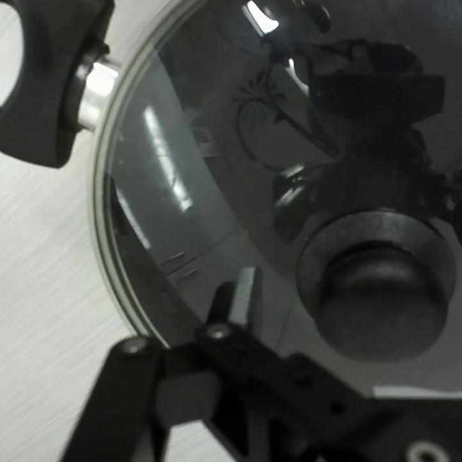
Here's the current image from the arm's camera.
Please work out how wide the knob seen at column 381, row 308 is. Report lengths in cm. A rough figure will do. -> roughly 4 cm
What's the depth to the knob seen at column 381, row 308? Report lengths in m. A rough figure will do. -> roughly 0.16 m
